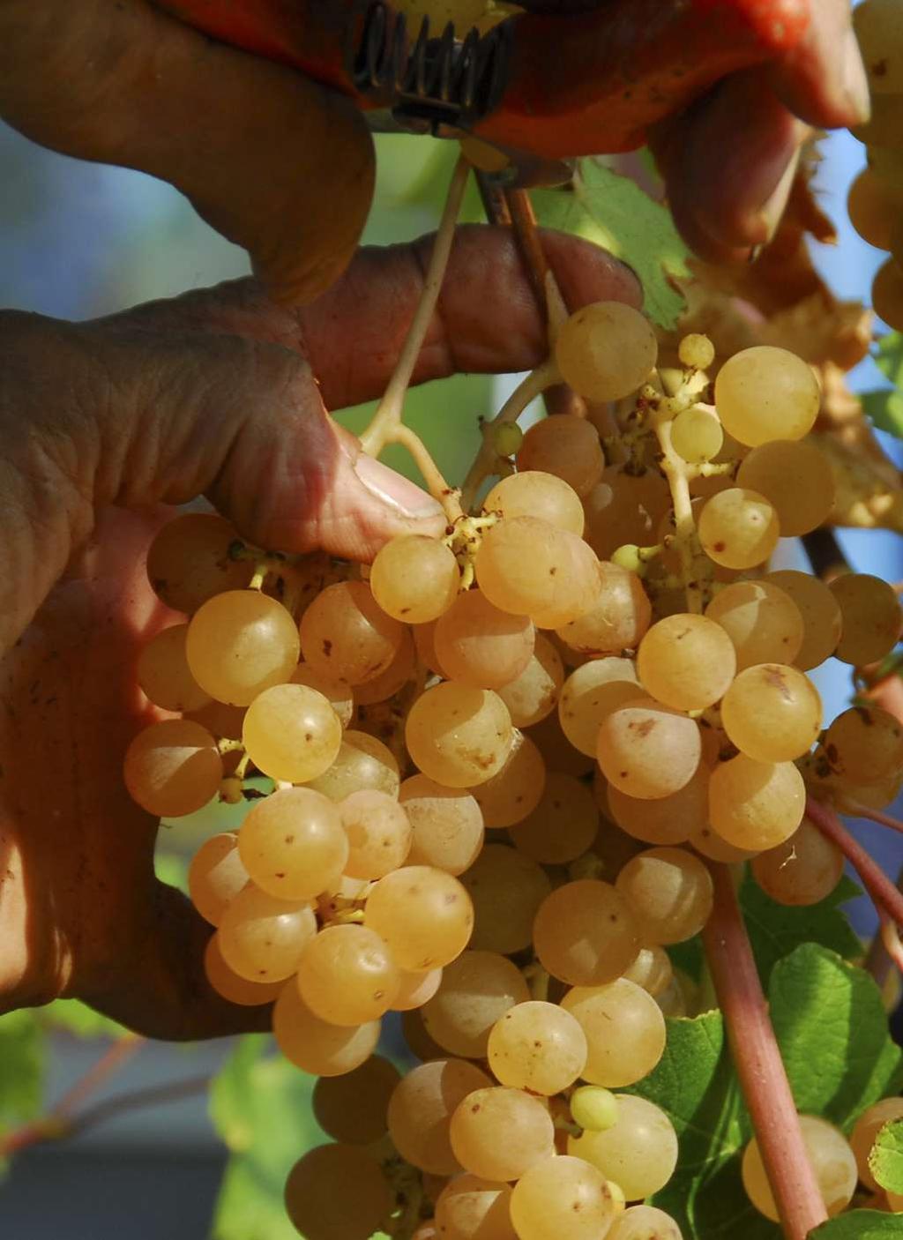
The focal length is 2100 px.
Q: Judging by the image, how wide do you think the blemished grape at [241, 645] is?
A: approximately 0.015 m
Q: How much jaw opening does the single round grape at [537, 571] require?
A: approximately 0.017 m
